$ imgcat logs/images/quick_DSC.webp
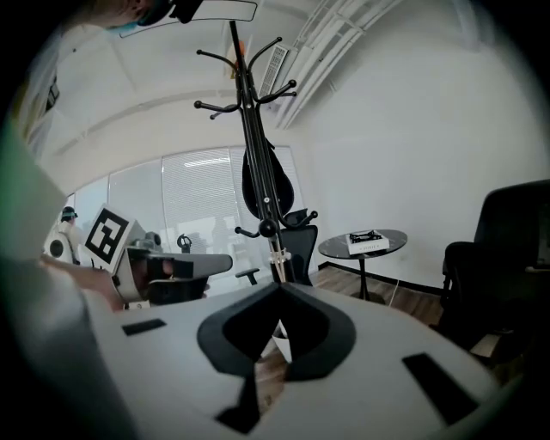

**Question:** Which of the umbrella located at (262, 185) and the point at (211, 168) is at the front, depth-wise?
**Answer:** the umbrella located at (262, 185)

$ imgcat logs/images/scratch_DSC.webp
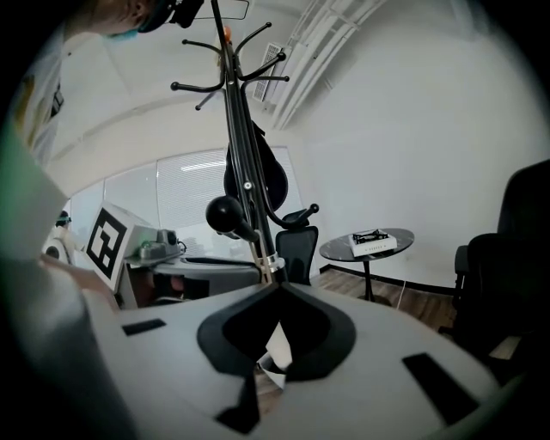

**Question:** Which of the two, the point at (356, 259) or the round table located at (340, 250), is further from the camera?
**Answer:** the round table located at (340, 250)

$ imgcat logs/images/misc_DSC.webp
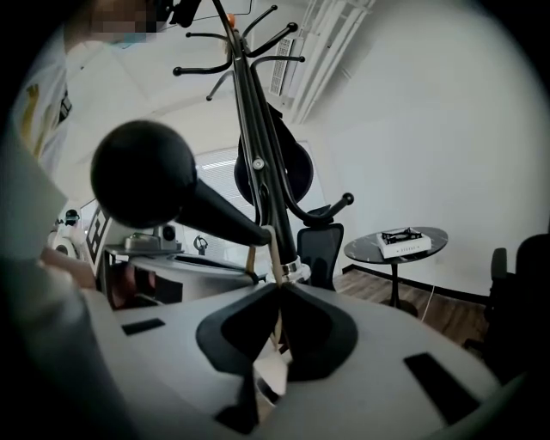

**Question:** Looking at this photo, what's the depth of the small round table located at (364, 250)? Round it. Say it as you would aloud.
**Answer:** eighty-two centimetres

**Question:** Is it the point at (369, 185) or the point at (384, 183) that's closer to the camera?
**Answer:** the point at (384, 183)

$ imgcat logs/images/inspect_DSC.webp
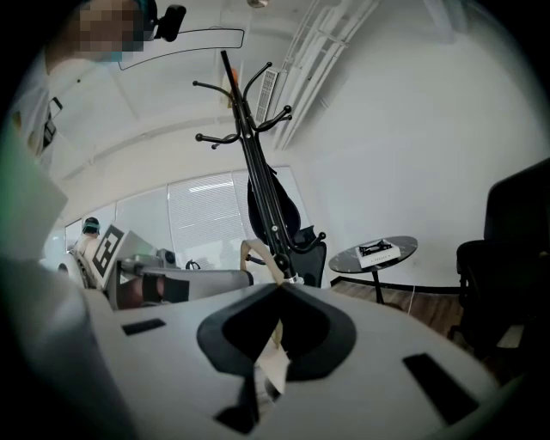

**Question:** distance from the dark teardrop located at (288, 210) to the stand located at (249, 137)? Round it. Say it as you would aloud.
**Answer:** twenty-two centimetres

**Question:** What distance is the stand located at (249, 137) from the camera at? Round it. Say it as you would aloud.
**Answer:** thirty centimetres

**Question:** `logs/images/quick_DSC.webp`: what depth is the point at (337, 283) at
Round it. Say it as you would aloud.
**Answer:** one hundred sixty-six centimetres

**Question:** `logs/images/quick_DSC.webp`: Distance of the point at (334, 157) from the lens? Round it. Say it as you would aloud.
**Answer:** one hundred seventy-two centimetres

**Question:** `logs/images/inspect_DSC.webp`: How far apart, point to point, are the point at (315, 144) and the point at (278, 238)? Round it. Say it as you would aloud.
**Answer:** two hundred twenty-five centimetres

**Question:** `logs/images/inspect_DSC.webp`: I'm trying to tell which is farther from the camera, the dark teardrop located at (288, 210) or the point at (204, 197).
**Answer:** the point at (204, 197)

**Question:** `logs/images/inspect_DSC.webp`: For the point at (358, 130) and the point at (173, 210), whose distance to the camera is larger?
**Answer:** the point at (173, 210)

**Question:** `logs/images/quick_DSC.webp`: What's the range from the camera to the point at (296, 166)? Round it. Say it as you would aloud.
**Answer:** two hundred twenty centimetres

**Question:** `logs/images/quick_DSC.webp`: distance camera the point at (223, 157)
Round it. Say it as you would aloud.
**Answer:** one hundred seventy-nine centimetres

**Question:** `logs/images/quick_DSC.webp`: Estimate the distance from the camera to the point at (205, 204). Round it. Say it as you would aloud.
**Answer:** one hundred sixty-eight centimetres

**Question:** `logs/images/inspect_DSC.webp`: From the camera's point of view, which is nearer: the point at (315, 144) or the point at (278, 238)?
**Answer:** the point at (278, 238)

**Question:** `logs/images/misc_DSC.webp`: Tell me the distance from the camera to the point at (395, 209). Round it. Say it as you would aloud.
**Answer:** one hundred thirteen centimetres

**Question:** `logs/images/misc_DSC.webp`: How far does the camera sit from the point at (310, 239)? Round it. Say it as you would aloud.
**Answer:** one hundred fifteen centimetres

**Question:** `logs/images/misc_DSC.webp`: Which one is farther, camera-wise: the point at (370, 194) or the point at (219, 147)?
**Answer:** the point at (219, 147)

